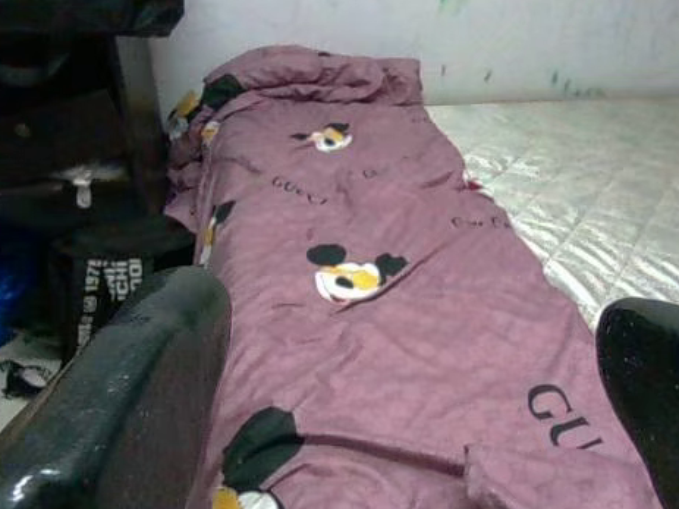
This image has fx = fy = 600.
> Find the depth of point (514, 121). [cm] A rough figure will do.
139 centimetres
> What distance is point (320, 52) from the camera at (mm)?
1376 millimetres
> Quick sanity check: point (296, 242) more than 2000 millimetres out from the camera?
no
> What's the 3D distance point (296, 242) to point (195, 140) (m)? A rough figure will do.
0.58 metres
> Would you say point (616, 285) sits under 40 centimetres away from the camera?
no
